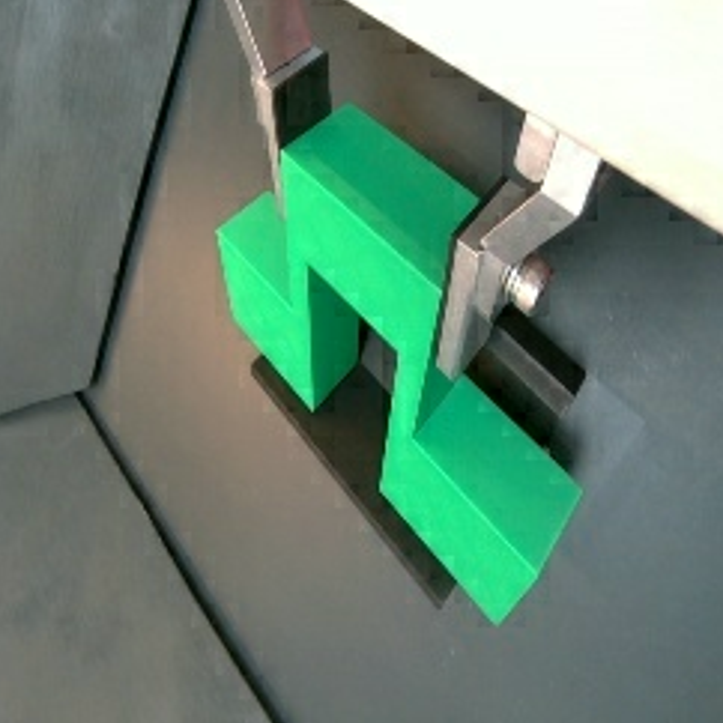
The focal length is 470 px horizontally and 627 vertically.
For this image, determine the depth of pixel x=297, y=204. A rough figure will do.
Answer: It's roughly 6 inches from the lens.
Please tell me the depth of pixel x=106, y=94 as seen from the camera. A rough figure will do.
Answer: The camera is 11 inches from pixel x=106, y=94.
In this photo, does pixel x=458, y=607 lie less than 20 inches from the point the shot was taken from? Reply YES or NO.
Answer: YES.
